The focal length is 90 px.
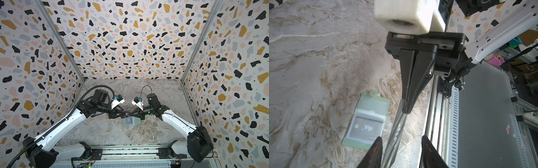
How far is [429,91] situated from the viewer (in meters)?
0.43

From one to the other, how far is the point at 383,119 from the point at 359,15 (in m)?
0.50

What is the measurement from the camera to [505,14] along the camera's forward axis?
1.557 feet

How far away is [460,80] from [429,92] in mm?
214

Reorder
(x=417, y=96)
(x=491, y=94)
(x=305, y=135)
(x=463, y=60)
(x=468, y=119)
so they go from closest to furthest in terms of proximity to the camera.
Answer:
(x=417, y=96), (x=305, y=135), (x=463, y=60), (x=468, y=119), (x=491, y=94)

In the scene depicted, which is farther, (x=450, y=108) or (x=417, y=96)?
(x=450, y=108)

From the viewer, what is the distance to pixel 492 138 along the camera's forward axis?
42.7cm

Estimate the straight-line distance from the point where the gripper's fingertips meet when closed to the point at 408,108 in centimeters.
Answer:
4.4

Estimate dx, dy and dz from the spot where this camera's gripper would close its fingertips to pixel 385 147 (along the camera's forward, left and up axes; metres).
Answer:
(0.203, 0.050, -0.121)

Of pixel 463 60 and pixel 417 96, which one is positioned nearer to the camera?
pixel 417 96

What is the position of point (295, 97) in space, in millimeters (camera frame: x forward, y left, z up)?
(278, 314, -23)

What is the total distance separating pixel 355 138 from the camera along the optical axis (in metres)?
0.27

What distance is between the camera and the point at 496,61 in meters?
0.67

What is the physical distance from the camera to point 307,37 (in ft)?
1.18

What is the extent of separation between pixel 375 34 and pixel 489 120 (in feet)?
2.26

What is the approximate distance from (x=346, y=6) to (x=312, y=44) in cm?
27.5

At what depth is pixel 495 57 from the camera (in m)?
0.66

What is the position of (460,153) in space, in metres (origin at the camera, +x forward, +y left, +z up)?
(0.356, -0.222, -0.228)

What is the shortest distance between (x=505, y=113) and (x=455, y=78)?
1.211ft

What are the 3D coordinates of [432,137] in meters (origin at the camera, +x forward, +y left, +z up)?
(0.355, -0.114, -0.171)

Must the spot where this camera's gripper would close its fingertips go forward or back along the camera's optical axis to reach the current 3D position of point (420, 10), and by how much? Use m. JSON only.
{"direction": "back", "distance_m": 0.037}

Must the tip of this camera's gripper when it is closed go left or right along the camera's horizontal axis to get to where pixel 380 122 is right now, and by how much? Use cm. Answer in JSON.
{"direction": "left", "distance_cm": 6.8}

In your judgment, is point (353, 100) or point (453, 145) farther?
point (453, 145)

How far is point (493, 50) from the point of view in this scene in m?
0.31

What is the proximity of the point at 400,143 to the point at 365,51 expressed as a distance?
1.198ft

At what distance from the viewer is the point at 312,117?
27.2 cm

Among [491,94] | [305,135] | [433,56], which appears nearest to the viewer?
[433,56]
